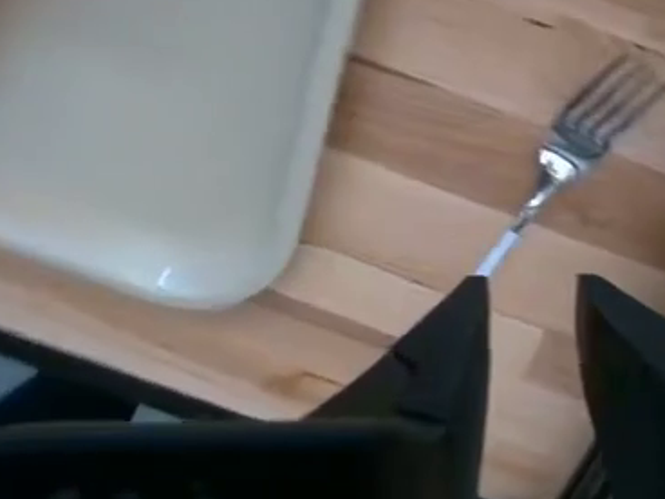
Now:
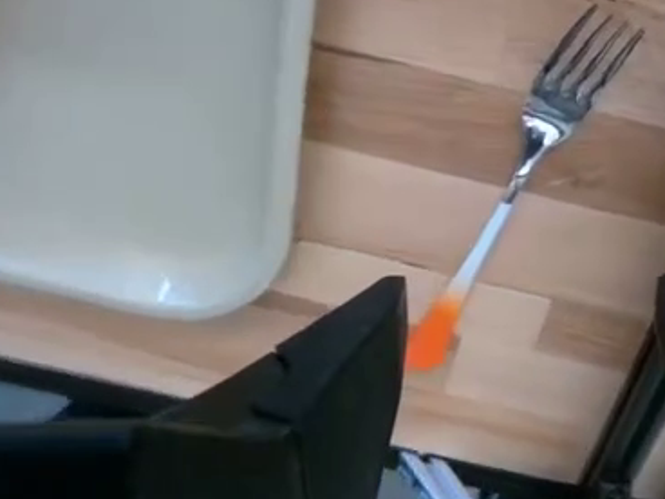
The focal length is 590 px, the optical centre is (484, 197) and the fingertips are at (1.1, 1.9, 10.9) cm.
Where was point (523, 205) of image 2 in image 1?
[530, 236]
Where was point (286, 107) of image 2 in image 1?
[312, 113]
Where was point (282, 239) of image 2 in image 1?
[290, 241]
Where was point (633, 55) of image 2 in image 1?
[655, 105]
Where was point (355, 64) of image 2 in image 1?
[385, 79]
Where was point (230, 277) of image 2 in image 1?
[232, 272]
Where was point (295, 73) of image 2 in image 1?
[326, 80]
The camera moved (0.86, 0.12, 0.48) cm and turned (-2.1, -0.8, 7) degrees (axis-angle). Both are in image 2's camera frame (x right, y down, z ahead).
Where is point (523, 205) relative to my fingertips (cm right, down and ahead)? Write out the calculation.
In image 1: (530, 236)
Lens distortion: small
Corrected for the turn = (530, 236) rotated by (2.1, 0.8, -7) degrees = (541, 208)
Disparity in x = 541 - 523 = 18 px
Pixels from centre = 541 - 484 = 57 px
Depth = (focal length · move right - pixels from centre · move ahead) / disparity = (590 · 0.86 - 57 · 0.48) / 18 = (507.4 - 27.36) / 18 = 480.04 / 18 = 26.7 cm
Right of the camera = (x - centre x) · depth / focal length = (523 - 484) · 26.7 / 590 = 1.8 cm
Down from the camera = (y - centre y) · depth / focal length = (205 - 197) · 26.7 / 590 = 0.4 cm
From the fingertips = (right, down, depth) - fingertips = (1.8, 0.4, 26.7) - (1.1, 1.9, 10.9) = (0.7, -1.5, 15.8) cm
If I closed now, would that point be between the fingertips? no
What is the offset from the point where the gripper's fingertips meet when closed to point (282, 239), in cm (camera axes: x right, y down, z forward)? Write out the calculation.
In image 1: (290, 241)
Lens distortion: small
Corrected for the turn = (290, 241) rotated by (2.1, 0.8, -7) degrees = (305, 242)
Disparity in x = 305 - 282 = 23 px
Pixels from centre = 305 - 484 = -179 px
Depth = (focal length · move right - pixels from centre · move ahead) / disparity = (590 · 0.86 - (-179) · 0.48) / 23 = (507.4 - (-85.92)) / 23 = 593.32 / 23 = 25.8 cm
Right of the camera = (x - centre x) · depth / focal length = (282 - 484) · 25.8 / 590 = -8.8 cm
Down from the camera = (y - centre y) · depth / focal length = (239 - 197) · 25.8 / 590 = 1.8 cm
From the fingertips = (right, down, depth) - fingertips = (-8.8, 1.8, 25.8) - (1.1, 1.9, 10.9) = (-9.9, -0.1, 14.9) cm
If I closed now, would that point be between the fingertips? no
